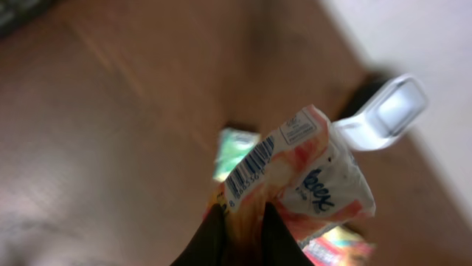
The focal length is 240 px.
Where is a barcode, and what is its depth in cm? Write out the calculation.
Location: (243, 176)
Edge pixels: (230, 190), (273, 144)
Size in pixels = sqrt((273 - 230)**2 + (190 - 144)**2) = 63 px
Real size ~ 2.3 cm
Distance = focal length * real size / size in pixels = 240 * 2.3 / 63 = 8.8 cm
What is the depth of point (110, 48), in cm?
30.8
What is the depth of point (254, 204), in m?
0.081
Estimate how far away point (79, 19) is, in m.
0.294
